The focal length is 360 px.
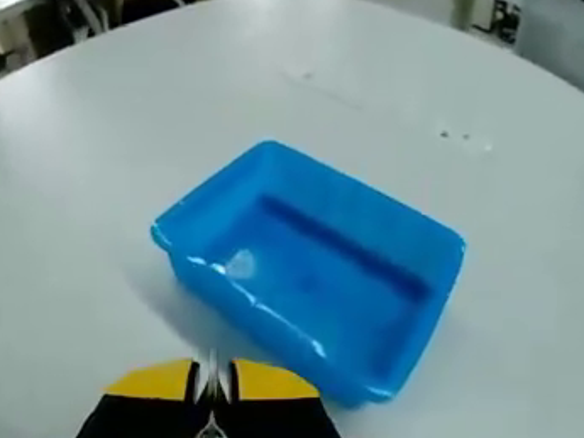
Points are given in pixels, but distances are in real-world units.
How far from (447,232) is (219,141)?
24.1 centimetres

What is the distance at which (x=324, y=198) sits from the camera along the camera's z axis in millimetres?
266

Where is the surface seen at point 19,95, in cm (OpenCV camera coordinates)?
(-42.5, -19.5, 42.1)

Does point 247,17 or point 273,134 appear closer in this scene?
point 273,134

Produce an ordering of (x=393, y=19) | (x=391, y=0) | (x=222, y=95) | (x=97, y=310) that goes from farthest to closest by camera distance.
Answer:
(x=391, y=0)
(x=393, y=19)
(x=222, y=95)
(x=97, y=310)

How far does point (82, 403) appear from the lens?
6.69 inches

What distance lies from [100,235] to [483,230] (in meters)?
0.334

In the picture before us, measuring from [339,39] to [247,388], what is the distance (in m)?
0.637

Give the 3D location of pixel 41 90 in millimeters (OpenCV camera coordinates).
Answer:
(-383, -200, 430)

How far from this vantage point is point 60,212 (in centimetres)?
27.1

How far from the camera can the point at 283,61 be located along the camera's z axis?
1.663ft

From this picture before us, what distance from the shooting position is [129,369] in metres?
0.192

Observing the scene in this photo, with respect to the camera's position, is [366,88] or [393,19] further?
[393,19]

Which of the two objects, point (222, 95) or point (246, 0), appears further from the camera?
point (246, 0)

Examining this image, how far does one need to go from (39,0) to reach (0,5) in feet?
0.919

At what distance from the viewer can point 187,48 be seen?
0.538 m

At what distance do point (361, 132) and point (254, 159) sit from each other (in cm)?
16.9

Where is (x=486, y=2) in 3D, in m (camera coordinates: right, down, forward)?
(2.403, -2.308, 3.111)

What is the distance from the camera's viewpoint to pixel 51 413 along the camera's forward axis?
160mm

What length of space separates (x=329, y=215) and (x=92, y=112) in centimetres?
32.7

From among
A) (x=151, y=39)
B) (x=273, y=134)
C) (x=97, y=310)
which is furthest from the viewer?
(x=151, y=39)

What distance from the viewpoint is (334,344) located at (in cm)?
22.0

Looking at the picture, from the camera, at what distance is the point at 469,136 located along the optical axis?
40.6 centimetres
